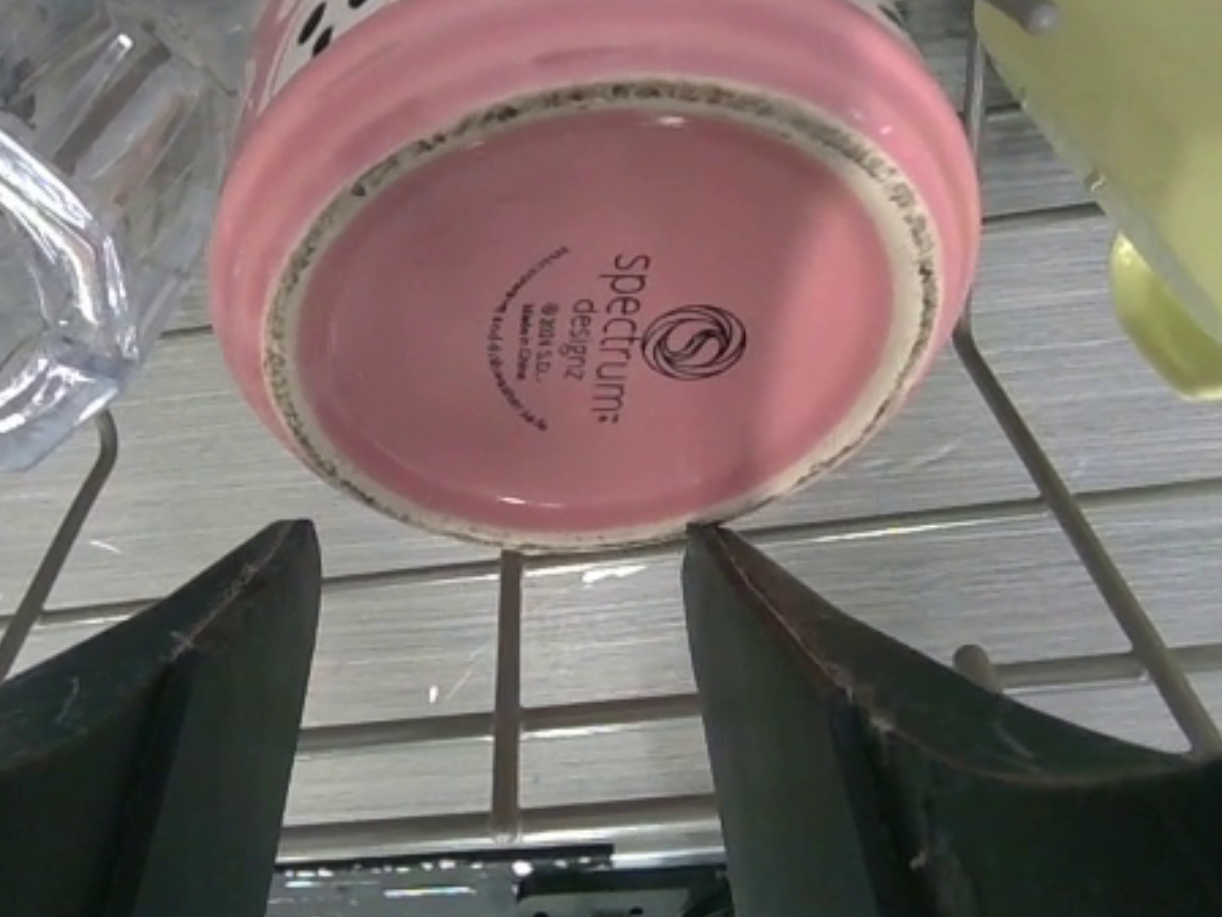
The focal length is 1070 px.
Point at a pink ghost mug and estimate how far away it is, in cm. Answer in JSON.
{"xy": [597, 232], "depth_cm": 11.6}
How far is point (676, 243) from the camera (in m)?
0.118
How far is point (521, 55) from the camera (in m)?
0.097
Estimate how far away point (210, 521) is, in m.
0.341
